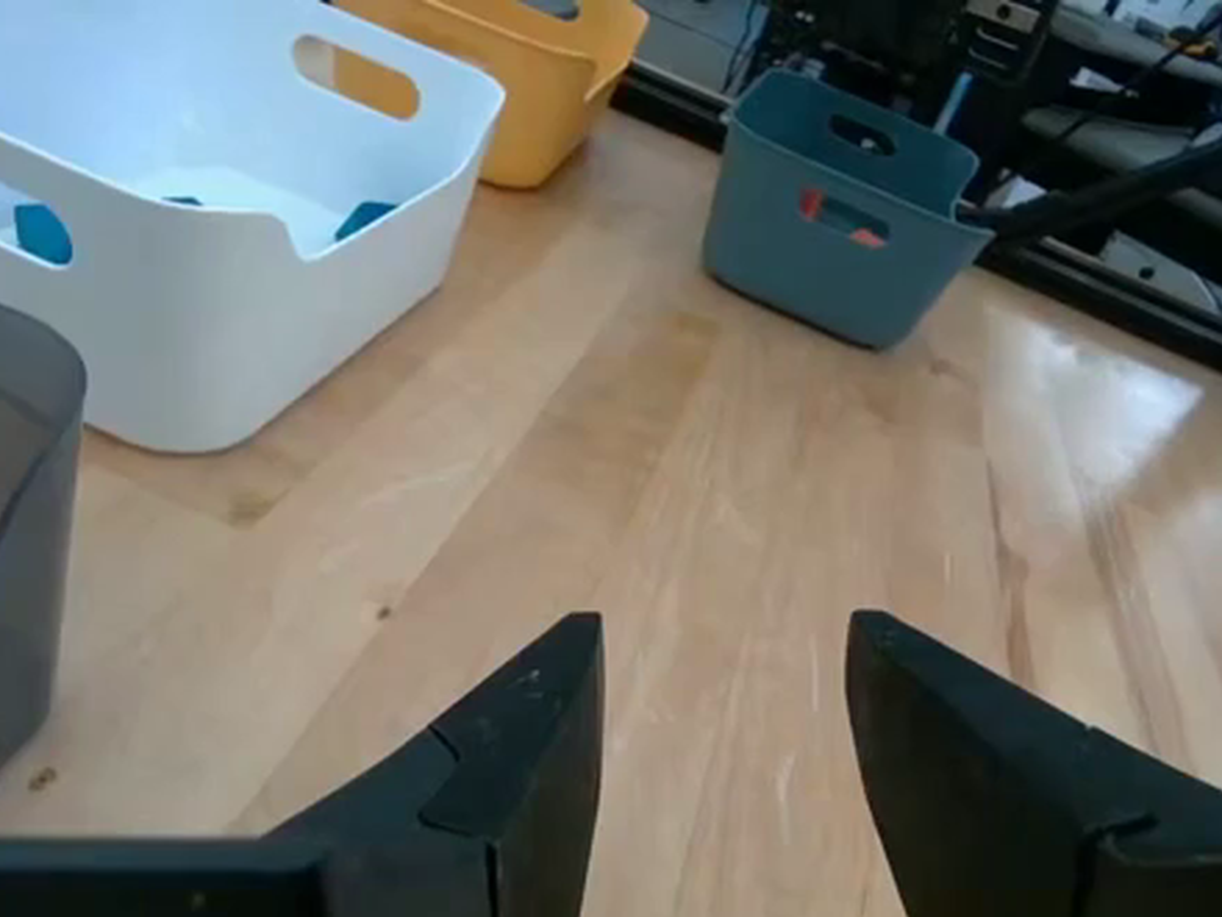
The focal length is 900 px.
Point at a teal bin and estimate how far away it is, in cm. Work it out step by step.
Pixel: (840, 240)
Opposite edges: (723, 160), (961, 267)
Apparent size = sqrt((961 - 723)**2 + (267 - 160)**2) = 261 px
Real size ~ 12.7 cm
Depth = focal length * real size / apparent size = 900 * 12.7 / 261 = 43.8 cm
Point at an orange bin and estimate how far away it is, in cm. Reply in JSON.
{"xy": [556, 59], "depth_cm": 43.1}
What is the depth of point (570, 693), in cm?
8.2
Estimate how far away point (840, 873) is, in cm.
22.1
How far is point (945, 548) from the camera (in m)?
0.352
